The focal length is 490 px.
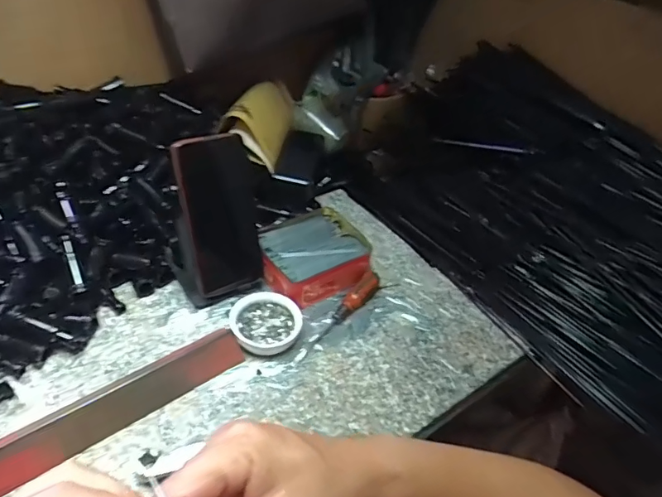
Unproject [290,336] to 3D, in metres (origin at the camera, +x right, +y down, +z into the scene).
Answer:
(-0.043, 0.094, 0.517)

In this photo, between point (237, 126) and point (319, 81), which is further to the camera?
point (319, 81)

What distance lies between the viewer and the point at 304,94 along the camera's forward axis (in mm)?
874

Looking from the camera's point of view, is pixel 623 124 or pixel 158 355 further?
pixel 623 124

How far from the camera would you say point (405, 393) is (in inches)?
19.74

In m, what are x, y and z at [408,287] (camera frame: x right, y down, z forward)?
(0.097, 0.049, 0.621)

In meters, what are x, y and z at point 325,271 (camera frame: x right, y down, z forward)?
(-0.007, 0.027, 0.585)

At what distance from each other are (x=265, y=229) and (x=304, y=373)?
0.649 feet

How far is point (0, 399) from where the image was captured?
43.8 centimetres

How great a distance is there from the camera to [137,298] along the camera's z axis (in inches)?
21.68

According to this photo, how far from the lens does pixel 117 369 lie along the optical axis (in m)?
0.478

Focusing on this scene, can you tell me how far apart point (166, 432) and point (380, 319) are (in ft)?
0.857

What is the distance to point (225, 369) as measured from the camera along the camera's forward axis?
0.493m

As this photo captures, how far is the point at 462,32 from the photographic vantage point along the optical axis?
2.949ft

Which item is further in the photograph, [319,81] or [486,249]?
[319,81]

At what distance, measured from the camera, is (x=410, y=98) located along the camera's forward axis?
811mm

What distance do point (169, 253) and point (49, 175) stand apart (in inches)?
6.58

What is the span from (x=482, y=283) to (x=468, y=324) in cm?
7.1

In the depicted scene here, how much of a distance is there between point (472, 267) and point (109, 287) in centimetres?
44.8

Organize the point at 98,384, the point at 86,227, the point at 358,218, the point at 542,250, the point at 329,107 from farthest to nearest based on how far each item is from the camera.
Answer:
the point at 329,107 → the point at 358,218 → the point at 542,250 → the point at 86,227 → the point at 98,384

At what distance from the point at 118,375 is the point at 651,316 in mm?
561

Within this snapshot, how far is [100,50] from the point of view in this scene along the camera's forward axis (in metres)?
0.664

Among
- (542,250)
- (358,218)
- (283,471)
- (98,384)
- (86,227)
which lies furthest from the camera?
(358,218)
